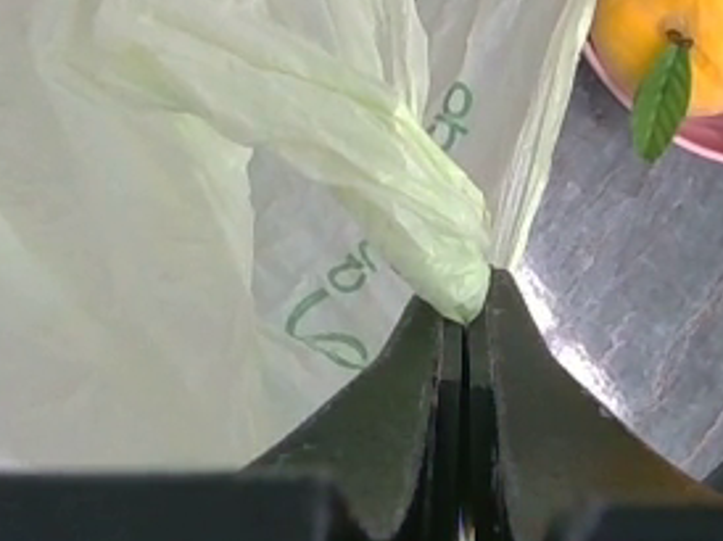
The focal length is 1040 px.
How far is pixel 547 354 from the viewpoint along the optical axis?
108 millimetres

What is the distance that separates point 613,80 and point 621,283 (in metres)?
0.090

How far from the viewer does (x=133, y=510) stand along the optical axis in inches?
1.37

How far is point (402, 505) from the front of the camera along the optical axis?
0.070m

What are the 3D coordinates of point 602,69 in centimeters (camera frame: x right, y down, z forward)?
(8.9, -7.4, 37.0)

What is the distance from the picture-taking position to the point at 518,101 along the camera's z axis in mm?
240

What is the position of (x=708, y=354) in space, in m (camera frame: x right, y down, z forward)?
(0.147, 0.036, 0.431)

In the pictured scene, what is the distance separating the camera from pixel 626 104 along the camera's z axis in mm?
371

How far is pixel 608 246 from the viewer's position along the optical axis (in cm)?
41.2

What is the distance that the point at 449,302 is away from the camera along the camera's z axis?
0.124 meters

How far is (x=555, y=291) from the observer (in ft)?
1.338

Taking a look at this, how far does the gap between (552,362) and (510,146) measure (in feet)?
0.452

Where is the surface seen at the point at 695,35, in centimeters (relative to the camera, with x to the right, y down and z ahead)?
(11.1, -7.8, 33.0)

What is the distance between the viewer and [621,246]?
0.414 metres
